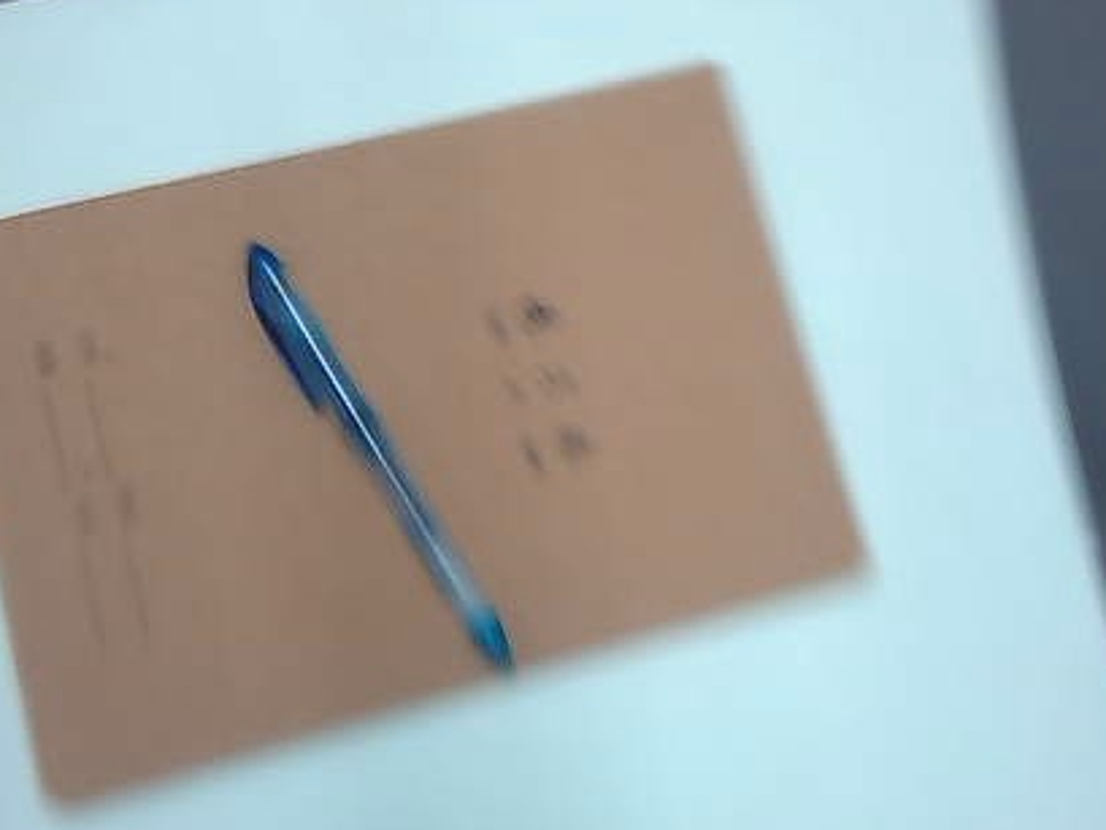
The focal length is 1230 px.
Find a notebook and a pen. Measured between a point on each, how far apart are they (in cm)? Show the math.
Notebook: pixel (620, 287), depth ≈ 39.3 cm
Pen: pixel (377, 455), depth ≈ 37.5 cm
Gap in the image plane ≈ 9.2 cm
Depth gap = 39.3 − 37.5 = 1.8 cm
Distance = √(gap in the image plane² + depth gap²) = √(9.2² + 1.8²) = 9.4 cm
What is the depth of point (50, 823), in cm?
35.5
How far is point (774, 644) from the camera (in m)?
0.383
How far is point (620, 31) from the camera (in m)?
0.406
